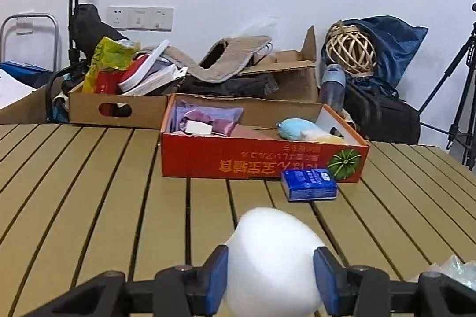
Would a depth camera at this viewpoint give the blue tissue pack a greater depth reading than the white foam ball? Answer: yes
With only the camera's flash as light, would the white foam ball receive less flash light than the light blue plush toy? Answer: no
